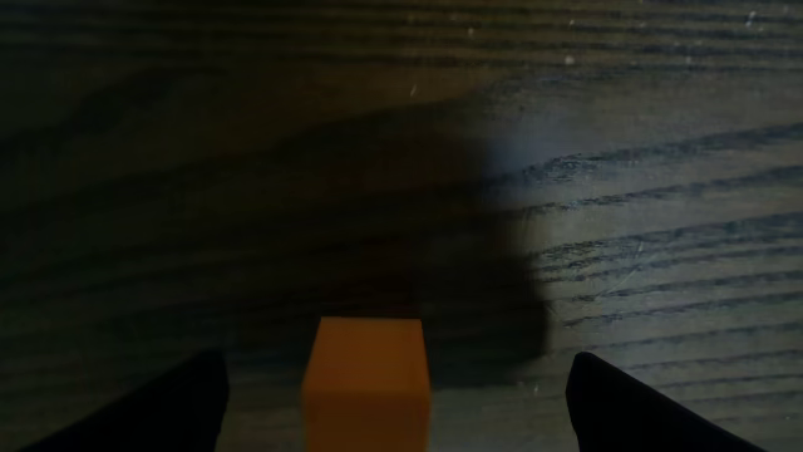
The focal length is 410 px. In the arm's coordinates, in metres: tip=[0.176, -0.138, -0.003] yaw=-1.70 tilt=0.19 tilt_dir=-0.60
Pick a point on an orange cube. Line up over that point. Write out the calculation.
Orange cube: at (365, 384)
Spot straight below the gripper: (393, 377)
Offset right in the picture ≈ -0.006 m
Offset up in the picture ≈ 0.013 m
Picture right, in the arm's axes = (cos(yaw), sin(yaw)) = (cos(-1.70), sin(-1.70)) = (-0.129, -0.992)
Picture up, in the arm's axes = (-sin(yaw), cos(yaw)) = (0.992, -0.129)
Move = offset right × picture right + offset up × picture up = -0.006 × (-0.129, -0.992) + 0.013 × (0.992, -0.129) = (0.014, 0.004) m
New position = tip + move = (0.176, -0.138) + (0.014, 0.004) = (0.190, -0.134) m
Length of the move = √(0.014² + 0.004²) = 0.015 m
Already lined up (within 0.02 m)? 0.015 < 0.02, so yes
